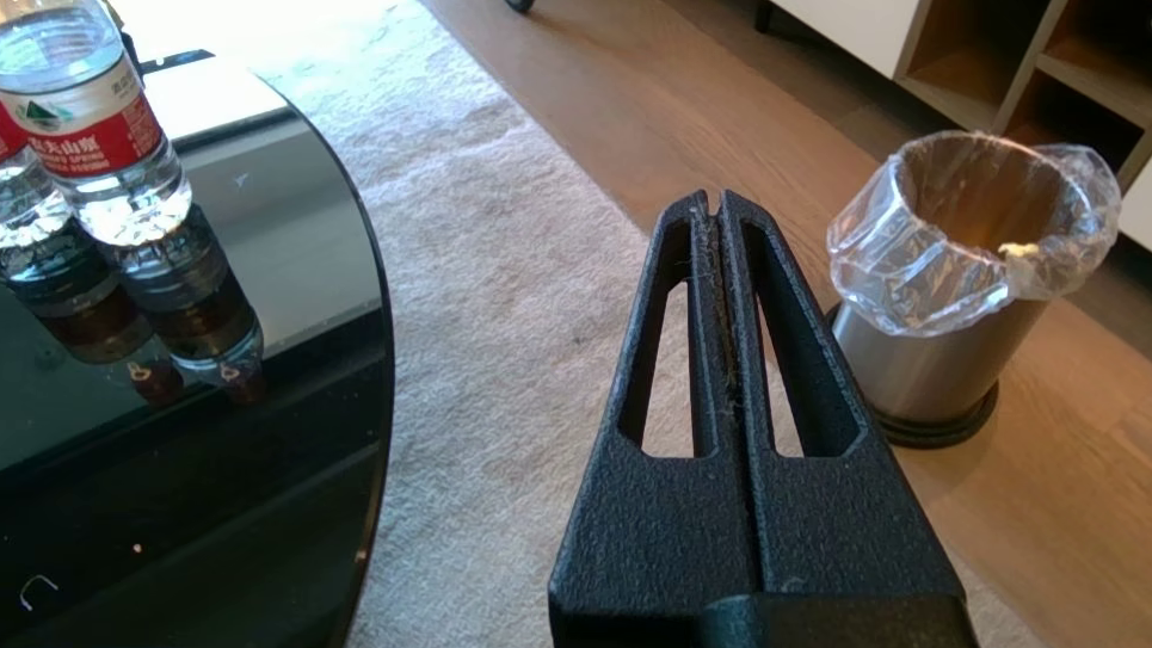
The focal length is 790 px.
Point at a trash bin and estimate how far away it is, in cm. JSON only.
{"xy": [950, 267], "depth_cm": 69.2}
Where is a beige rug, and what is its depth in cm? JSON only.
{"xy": [510, 244], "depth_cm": 109.2}
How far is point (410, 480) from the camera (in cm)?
85.1
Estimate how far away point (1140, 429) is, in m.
0.946
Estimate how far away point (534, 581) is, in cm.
78.0
